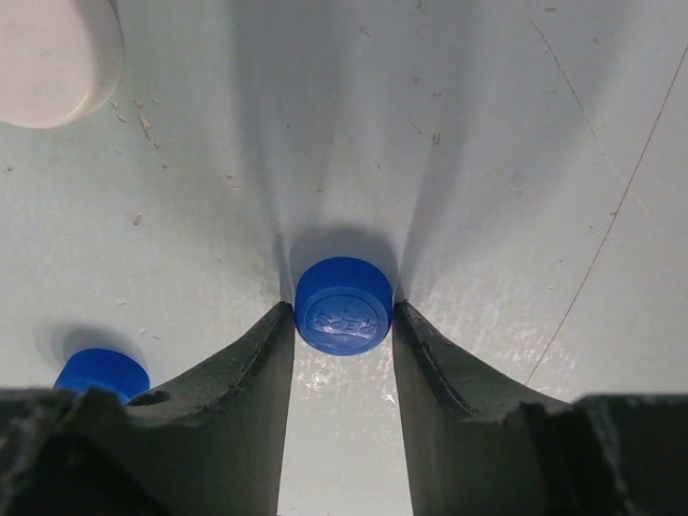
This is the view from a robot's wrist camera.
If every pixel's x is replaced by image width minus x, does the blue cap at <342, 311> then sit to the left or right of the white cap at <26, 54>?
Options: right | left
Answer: left
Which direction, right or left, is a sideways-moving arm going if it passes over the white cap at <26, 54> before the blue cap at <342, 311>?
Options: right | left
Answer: right
